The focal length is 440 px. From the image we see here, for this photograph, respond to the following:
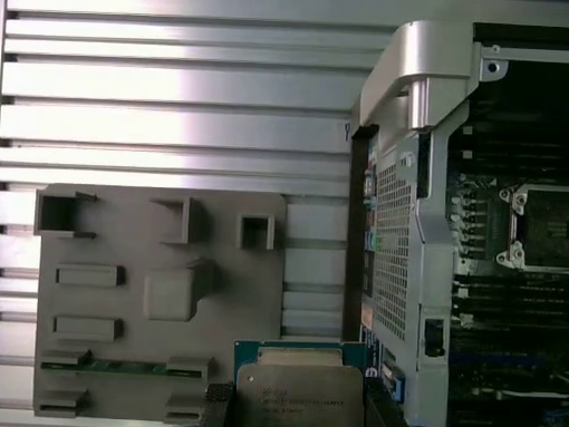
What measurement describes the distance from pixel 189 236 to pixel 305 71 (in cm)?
18.5

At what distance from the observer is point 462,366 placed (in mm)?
359

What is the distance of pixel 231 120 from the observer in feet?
1.335

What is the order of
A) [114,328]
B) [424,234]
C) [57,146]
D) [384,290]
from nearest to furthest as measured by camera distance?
1. [424,234]
2. [384,290]
3. [114,328]
4. [57,146]

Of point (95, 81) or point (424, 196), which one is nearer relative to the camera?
point (424, 196)

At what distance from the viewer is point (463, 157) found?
14.73 inches

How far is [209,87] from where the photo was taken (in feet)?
1.338

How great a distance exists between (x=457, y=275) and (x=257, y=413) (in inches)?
11.19

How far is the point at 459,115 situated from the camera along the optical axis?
252 mm

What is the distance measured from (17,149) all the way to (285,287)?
27.8 cm

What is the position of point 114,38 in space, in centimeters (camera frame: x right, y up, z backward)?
(-15.8, 16.2, -40.8)

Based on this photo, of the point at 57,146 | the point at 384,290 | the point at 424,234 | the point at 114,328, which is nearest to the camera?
the point at 424,234

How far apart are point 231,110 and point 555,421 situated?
15.49 inches

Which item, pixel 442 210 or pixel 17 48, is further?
pixel 17 48

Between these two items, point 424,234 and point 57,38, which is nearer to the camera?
point 424,234

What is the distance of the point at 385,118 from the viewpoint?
12.70 inches

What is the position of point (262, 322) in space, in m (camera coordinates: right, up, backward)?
(-0.019, -0.098, -0.392)

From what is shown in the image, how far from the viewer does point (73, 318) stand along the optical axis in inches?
14.80

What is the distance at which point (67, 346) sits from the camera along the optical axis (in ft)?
1.260

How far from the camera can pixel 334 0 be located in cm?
41.5

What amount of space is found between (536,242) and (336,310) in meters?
0.181

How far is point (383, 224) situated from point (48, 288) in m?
0.296

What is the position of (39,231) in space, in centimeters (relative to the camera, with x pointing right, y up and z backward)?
(-19.8, -1.4, -35.1)
